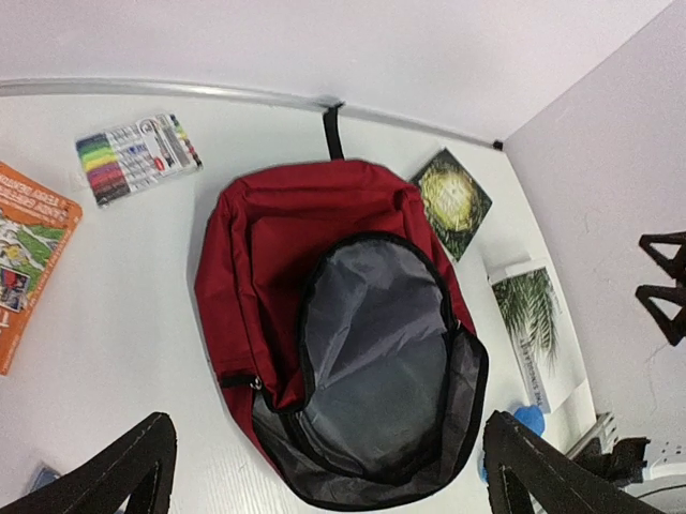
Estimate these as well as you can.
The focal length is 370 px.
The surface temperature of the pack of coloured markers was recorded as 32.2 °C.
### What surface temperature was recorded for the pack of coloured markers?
32.2 °C

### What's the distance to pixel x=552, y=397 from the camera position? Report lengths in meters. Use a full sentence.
Pixel x=552, y=397 has a depth from the camera of 0.518 metres.

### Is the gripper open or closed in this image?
The gripper is open.

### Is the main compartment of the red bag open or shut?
Open

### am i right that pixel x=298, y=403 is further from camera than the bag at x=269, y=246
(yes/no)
no

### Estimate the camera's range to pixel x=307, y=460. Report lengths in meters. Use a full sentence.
Seen from the camera, pixel x=307, y=460 lies at a depth of 0.324 metres.

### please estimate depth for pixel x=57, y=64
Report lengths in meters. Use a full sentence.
The range from the camera to pixel x=57, y=64 is 0.381 metres.

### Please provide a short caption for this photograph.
A backpack lies on a white surface among books and other small items.

